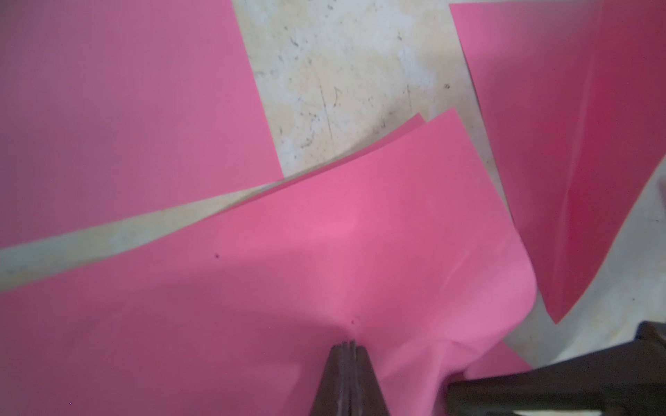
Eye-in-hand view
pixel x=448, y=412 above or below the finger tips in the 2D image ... below
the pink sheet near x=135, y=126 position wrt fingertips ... left 2.5 inches, up 3.1 inches and forward 0.5 inches
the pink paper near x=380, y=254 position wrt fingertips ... right 0.7 inches, up 1.2 inches and forward 0.7 inches
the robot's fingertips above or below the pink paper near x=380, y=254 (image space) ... below
